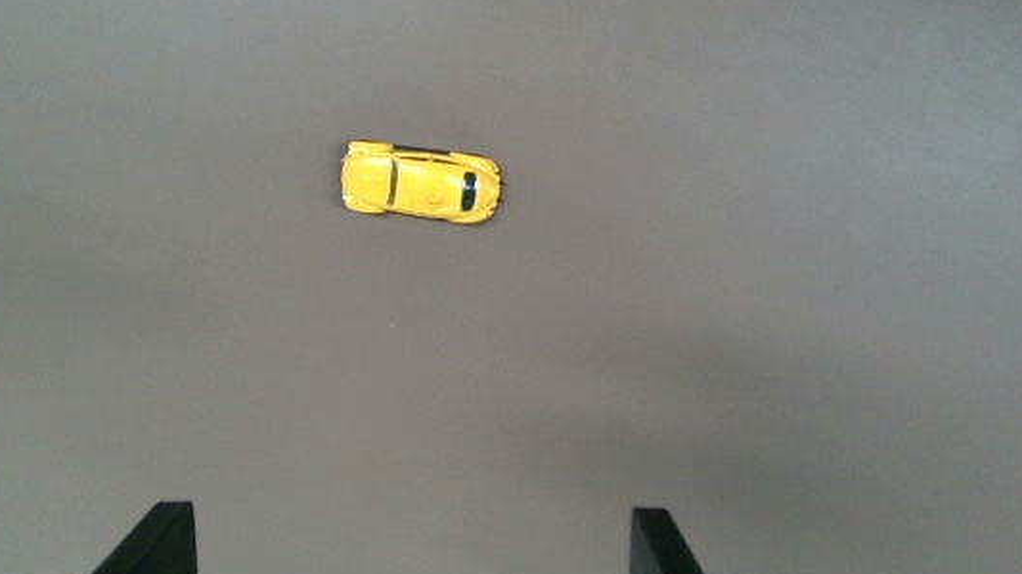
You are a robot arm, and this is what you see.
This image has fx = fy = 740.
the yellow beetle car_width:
4.6 cm
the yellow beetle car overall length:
10.7 cm
